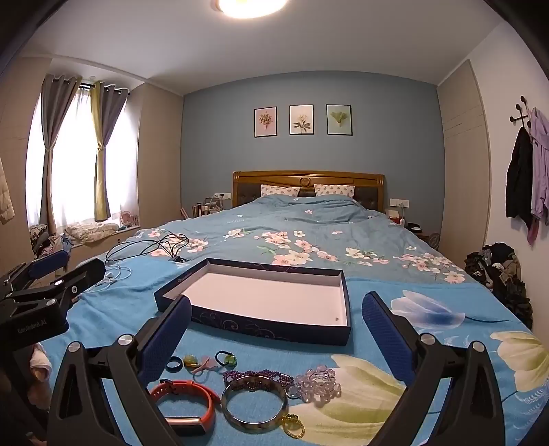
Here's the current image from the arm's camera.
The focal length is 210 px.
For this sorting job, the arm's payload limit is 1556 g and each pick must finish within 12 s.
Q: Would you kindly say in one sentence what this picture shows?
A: It shows a robot's or hand-held gripper's view of a bed in a bedroom, with an open shallow box and several bracelets and accessories laid out on the bedding.
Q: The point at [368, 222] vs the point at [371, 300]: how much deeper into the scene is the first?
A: 1.389 m farther.
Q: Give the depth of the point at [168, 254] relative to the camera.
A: The point at [168, 254] sits about 0.860 m away.
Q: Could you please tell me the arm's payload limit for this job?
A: 1556 g
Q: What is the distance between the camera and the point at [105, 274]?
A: The camera is 0.385 m from the point at [105, 274].
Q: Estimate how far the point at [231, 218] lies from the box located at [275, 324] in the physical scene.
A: About 1.290 m, straight-line.
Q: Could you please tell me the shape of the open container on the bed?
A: Rectangular and shallow
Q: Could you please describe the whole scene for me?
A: A bedroom is seen from behind gripper arms, with a large bed covered in blue floral bedding. On the bed are an open tray-like box with a pale interior and dark sides, some dark cables, and a group of bracelets and other small accessories. Behind the bed are a wooden headboard and a grey-blue wall with three framed botanical pictures, with a curtained window on the left and clothes hanging on the right.
